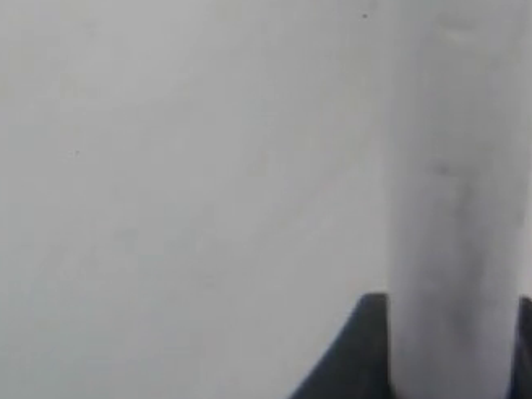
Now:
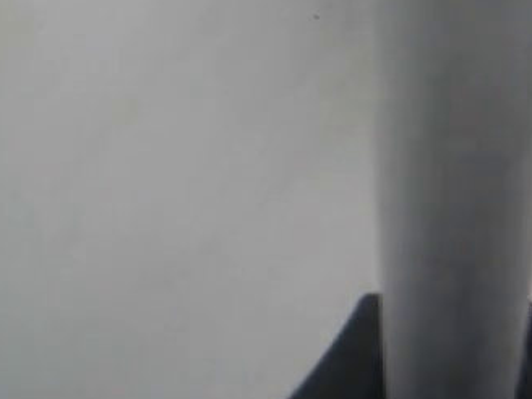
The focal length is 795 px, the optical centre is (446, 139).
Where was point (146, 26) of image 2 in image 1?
[201, 27]
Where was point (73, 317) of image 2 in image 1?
[128, 309]
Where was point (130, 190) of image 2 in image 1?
[184, 186]
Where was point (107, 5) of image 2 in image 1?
[164, 7]
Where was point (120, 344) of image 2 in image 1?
[173, 336]
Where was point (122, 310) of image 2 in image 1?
[175, 303]
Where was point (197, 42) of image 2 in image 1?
[249, 42]
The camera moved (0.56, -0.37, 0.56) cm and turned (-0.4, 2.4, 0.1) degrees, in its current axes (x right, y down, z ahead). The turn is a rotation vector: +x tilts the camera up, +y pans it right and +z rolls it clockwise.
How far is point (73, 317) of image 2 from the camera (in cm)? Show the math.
In image 1: (128, 309)
Lens distortion: small
With the camera's turn undone = (128, 309) rotated by (0.4, -2.4, -0.1) degrees = (89, 307)
Disparity in x = 89 - 73 = 16 px
Pixels from centre = 89 - 446 = -357 px
Depth = (focal length * move right - pixels from centre * move ahead) / disparity = (795 * 0.56 - (-357) * 0.56) / 16 = (445.2 - (-199.92)) / 16 = 645.12 / 16 = 40.3 cm
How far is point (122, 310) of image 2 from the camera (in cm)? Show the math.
In image 1: (175, 303)
Lens distortion: small
With the camera's turn undone = (175, 303) rotated by (0.4, -2.4, -0.1) degrees = (138, 300)
Disparity in x = 138 - 122 = 16 px
Pixels from centre = 138 - 446 = -308 px
Depth = (focal length * move right - pixels from centre * move ahead) / disparity = (795 * 0.56 - (-308) * 0.56) / 16 = (445.2 - (-172.48)) / 16 = 617.68 / 16 = 38.6 cm
